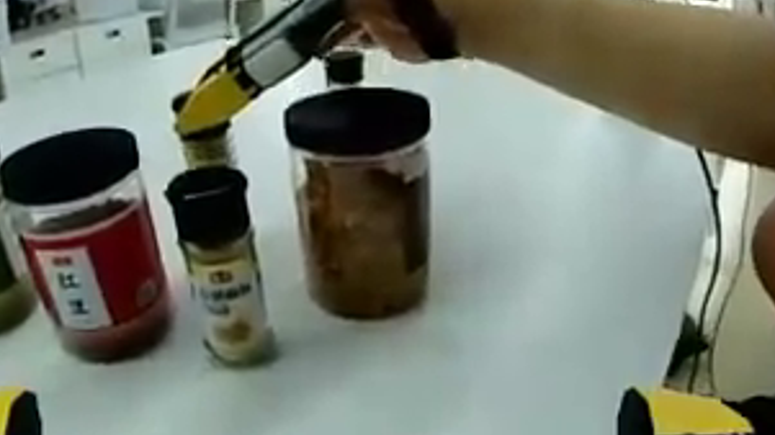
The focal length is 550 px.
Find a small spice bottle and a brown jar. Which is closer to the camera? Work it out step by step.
Small spice bottle: pixel (209, 194), depth: about 25.2 cm
Brown jar: pixel (356, 140), depth: about 28.3 cm
Depths: 25.2 < 28.3
Closer: small spice bottle
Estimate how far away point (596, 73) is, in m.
0.30
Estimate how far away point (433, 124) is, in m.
0.65
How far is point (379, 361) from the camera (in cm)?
28.2
